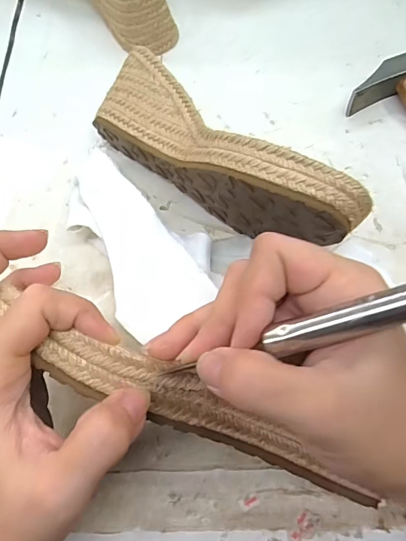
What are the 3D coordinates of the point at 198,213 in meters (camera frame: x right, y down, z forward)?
(-0.003, -0.042, 0.306)

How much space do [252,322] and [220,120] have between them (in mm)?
231

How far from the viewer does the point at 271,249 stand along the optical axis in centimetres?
15.4

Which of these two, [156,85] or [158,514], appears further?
[156,85]

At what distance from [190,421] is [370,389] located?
0.290ft

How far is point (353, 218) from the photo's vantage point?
0.212 metres

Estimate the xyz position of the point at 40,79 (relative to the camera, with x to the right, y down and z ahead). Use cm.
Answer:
(-14.4, -17.0, 37.1)

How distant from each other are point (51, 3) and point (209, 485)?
0.451 metres

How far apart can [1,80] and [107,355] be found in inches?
12.48

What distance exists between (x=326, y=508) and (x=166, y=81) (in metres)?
0.285

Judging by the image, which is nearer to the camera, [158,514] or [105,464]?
[105,464]

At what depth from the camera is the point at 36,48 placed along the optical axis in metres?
0.387

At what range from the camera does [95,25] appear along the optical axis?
39.8 cm

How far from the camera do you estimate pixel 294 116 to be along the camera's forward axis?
0.334m

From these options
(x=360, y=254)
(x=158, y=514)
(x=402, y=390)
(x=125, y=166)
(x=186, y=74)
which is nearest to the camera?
(x=402, y=390)

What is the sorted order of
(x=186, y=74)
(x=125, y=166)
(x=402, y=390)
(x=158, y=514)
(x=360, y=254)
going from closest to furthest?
(x=402, y=390), (x=158, y=514), (x=360, y=254), (x=125, y=166), (x=186, y=74)

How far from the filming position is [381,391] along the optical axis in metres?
0.142

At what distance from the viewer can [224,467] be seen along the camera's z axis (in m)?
0.234

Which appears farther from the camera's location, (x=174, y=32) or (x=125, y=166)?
(x=174, y=32)

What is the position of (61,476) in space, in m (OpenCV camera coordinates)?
(-0.049, 0.071, 0.145)

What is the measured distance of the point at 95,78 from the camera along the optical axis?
0.370 metres

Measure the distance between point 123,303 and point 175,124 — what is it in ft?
0.411

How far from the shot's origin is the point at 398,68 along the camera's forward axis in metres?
0.316
